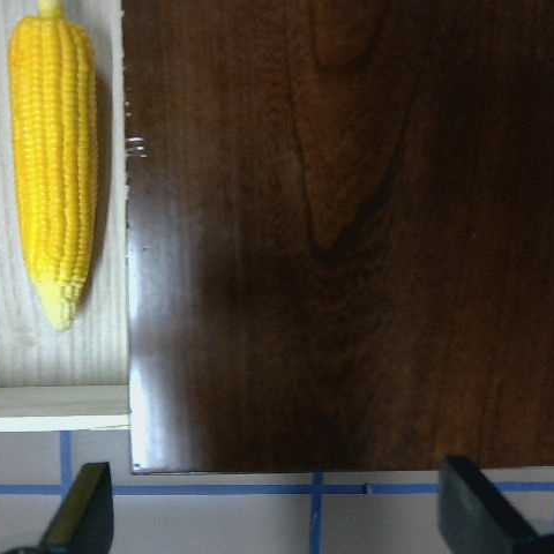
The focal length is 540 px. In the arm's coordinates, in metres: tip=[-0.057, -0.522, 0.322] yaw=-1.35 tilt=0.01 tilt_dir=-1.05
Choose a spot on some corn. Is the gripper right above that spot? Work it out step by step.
Corn: at (50, 52)
Spot straight below the gripper: (251, 364)
Error right in the image: about -0.107 m
Error up in the image: about 0.170 m
Image right, in the arm's axes = (cos(yaw), sin(yaw)) = (cos(-1.35), sin(-1.35)) = (0.219, -0.976)
Image up, in the arm's axes = (-sin(yaw), cos(yaw)) = (0.976, 0.219)
Move = error right * image right + error up * image up = -0.107 * (0.219, -0.976) + 0.170 * (0.976, 0.219) = (0.142, 0.142) m
Goal = tip + move = (-0.057, -0.522) + (0.142, 0.142) = (0.085, -0.380) m
Distance to move = sqrt(0.142^2 + 0.142^2) = 0.201 m
Lined up (within 0.02 m)? 0.201 >= 0.02, so no
